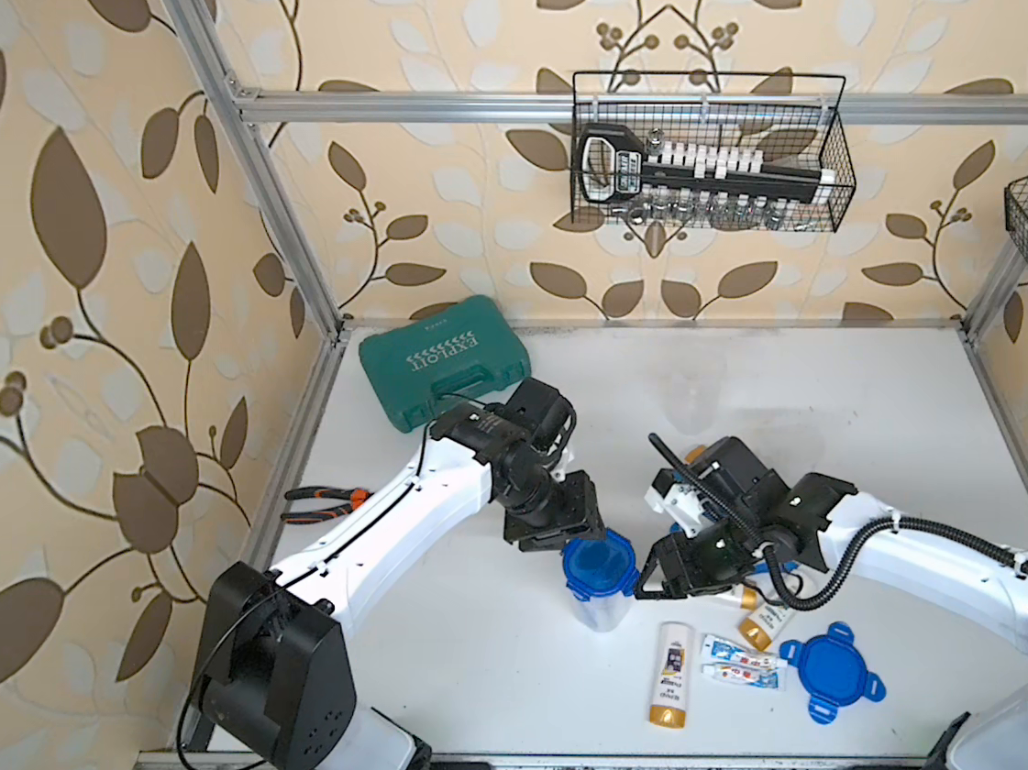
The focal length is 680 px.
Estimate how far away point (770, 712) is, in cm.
82.5
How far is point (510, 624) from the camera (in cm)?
104.2
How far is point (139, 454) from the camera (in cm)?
79.0
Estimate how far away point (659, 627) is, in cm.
89.2
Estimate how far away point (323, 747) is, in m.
0.467
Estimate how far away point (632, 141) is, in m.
0.825
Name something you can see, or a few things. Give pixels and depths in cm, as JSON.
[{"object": "toothpaste tube upright", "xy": [713, 646], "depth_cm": 86.1}, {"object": "toothpaste tube", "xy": [764, 676], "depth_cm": 84.1}, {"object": "aluminium frame", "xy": [243, 112], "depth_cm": 94.5}, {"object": "green plastic tool case", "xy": [421, 368], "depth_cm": 111.7}, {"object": "front white bottle gold cap", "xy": [673, 651], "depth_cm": 84.5}, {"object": "black socket wrench set", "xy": [618, 161], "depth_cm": 85.1}]
